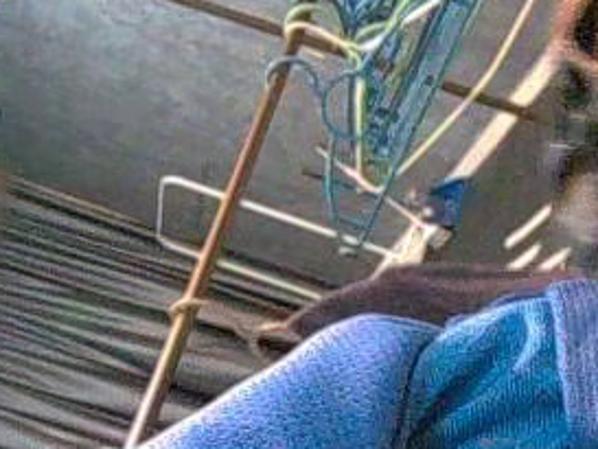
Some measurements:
Which sits in front relative to the camera, pixel column 391, row 147 or pixel column 358, row 353?
Answer: Pixel column 358, row 353.
Depth to pixel column 500, row 369, please.
Answer: About 0.106 m.
Report the depth value at pixel column 377, row 441.
Answer: About 0.095 m.
What is the distance between the camera and pixel column 537, row 426?
Answer: About 0.101 m.
What's the distance from my viewpoint to pixel column 542, row 430?
Answer: About 0.101 m.
What's the depth to pixel column 489, row 323?
Answer: About 0.110 m.
